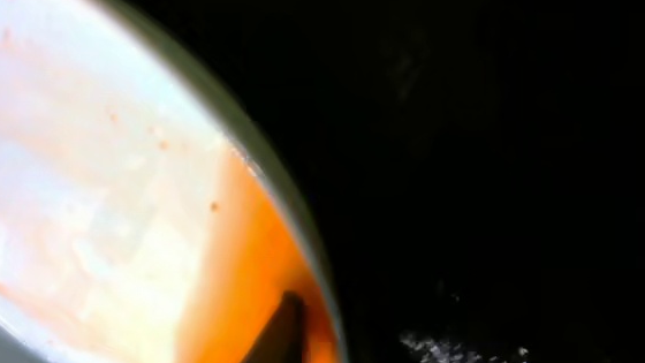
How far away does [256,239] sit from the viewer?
9.3 centimetres

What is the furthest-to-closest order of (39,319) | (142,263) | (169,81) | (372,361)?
(39,319) → (142,263) → (169,81) → (372,361)

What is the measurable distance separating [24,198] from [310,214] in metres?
0.098

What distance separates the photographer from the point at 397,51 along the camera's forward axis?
0.074 meters

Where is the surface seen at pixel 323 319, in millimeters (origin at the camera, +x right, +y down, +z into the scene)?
(0, 34, 91)

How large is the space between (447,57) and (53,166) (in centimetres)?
11.2

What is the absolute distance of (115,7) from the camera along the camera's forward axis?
0.283ft

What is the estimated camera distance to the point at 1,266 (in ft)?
0.454

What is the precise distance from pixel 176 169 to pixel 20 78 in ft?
0.173

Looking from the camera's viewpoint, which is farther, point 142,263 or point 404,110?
point 142,263

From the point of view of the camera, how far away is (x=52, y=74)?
96 millimetres

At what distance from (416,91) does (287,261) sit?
0.161ft

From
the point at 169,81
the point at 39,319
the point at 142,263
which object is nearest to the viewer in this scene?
the point at 169,81

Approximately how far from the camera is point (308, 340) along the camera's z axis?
0.093 metres

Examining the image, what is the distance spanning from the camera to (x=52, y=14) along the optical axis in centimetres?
8.9

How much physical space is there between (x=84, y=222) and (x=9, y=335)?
82 millimetres

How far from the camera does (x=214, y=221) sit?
9.6 cm

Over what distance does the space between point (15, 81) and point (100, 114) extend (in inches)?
1.15

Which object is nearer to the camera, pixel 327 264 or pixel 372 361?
pixel 372 361

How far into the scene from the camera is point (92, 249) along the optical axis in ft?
0.386

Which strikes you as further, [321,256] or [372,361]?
[321,256]

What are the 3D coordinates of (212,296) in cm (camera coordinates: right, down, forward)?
(-3.2, 3.3, 10.7)

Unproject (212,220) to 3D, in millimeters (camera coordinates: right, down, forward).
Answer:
(-29, 10, 96)
